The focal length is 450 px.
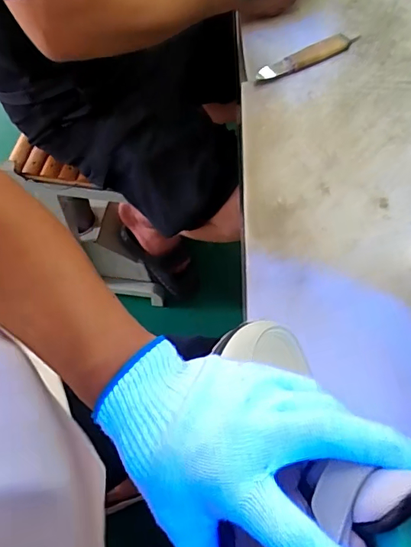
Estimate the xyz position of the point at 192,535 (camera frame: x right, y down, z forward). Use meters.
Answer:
(-0.008, 0.160, 0.281)

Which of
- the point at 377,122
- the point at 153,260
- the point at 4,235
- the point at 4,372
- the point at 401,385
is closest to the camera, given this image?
the point at 4,372

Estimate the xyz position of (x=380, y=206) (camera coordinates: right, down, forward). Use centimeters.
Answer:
(19.8, -7.6, 50.8)

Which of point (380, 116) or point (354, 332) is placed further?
point (380, 116)

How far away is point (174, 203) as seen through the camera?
29.11 inches

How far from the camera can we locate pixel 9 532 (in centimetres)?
27.2

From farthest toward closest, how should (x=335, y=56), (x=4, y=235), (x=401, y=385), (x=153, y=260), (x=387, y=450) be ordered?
(x=153, y=260) > (x=335, y=56) > (x=401, y=385) > (x=4, y=235) > (x=387, y=450)

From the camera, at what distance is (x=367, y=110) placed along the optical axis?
0.590m

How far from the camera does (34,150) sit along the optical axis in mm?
881

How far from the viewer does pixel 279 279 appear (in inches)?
18.02

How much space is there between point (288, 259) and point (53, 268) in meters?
0.244

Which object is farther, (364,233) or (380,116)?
(380,116)

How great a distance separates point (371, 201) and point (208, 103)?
60.4cm

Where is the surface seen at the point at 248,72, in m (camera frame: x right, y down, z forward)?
(0.059, -0.274, 0.612)

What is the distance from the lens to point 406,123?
0.574m

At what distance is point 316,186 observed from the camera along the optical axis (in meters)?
0.524

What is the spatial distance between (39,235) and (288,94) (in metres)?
0.419

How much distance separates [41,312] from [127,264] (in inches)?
33.45

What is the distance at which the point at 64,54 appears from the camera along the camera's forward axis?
57.1 centimetres

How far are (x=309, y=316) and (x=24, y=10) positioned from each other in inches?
18.31

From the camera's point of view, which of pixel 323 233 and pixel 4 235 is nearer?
pixel 4 235

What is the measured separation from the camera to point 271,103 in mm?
593

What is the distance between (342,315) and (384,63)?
0.424m
